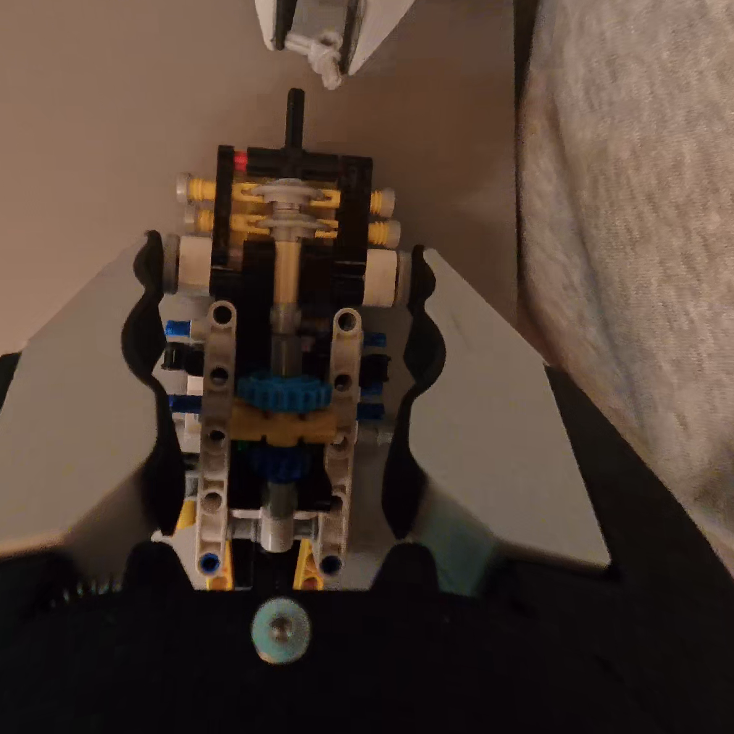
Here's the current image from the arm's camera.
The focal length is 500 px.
farther one between the spot at (389,51) and the spot at (381,715) = The spot at (389,51).
more distant of the spot at (659,254) / the spot at (43,566) = The spot at (659,254).
the spot at (59,249) observed depth = 15.4 centimeters.
the spot at (313,10) distance to camera = 15.8 centimeters.
viewer distance to the spot at (584,34) = 12.9 centimeters.
